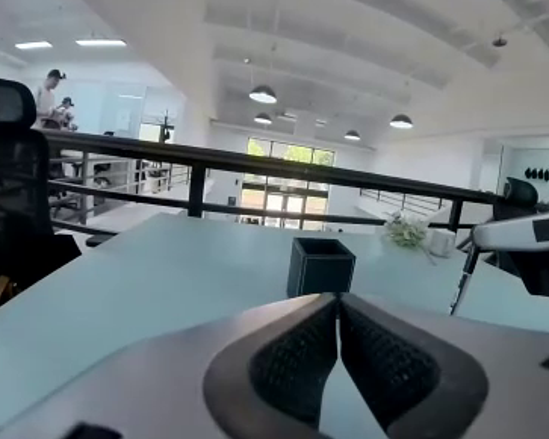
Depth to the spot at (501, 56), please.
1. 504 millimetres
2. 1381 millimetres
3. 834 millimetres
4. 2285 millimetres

4. 2285 millimetres

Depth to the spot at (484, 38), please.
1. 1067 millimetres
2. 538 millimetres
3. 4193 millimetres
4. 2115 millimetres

4. 2115 millimetres

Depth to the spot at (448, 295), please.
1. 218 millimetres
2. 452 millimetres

2. 452 millimetres

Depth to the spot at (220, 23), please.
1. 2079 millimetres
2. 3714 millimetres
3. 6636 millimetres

2. 3714 millimetres

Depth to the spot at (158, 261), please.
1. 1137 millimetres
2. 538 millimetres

2. 538 millimetres

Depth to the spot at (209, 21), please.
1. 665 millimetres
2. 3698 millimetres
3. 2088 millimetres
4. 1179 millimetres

2. 3698 millimetres

